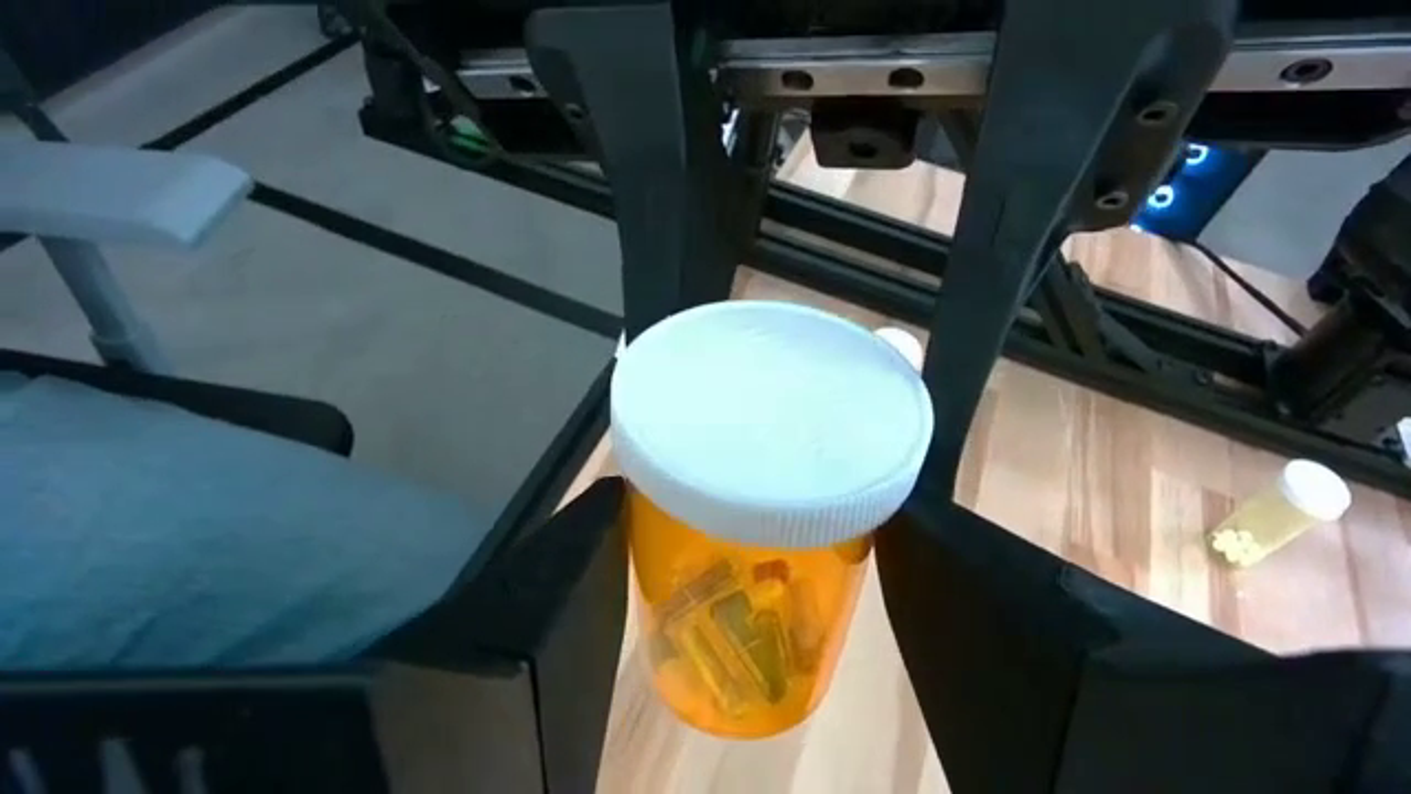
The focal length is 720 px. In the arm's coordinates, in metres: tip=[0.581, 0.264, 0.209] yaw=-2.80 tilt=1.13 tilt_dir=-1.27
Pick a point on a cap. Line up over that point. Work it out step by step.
Cap: pixel (770, 420)
Where the gripper would land: (769, 514)
Error right in the picture ≈ -0.005 m
Error up in the picture ≈ -0.005 m, after correcting for the viewing angle (in raw pixels, the point is above the landing spot)
Picture right, in the arm's axes = (cos(yaw), sin(yaw)) = (cos(-2.80), sin(-2.80)) = (-0.942, -0.335)
Picture up, in the arm's axes = (-sin(yaw), cos(yaw)) = (0.335, -0.942)
Move = error right * picture right + error up * picture up = -0.005 * (-0.942, -0.335) + (-0.005) * (0.335, -0.942) = (0.003, 0.006) m
New position = tip + move = (0.581, 0.264) + (0.003, 0.006) = (0.584, 0.270) m
Distance to move = sqrt(0.003^2 + 0.006^2) = 0.007 m
Already lined up (within 0.02 m)? 0.007 < 0.02, so yes
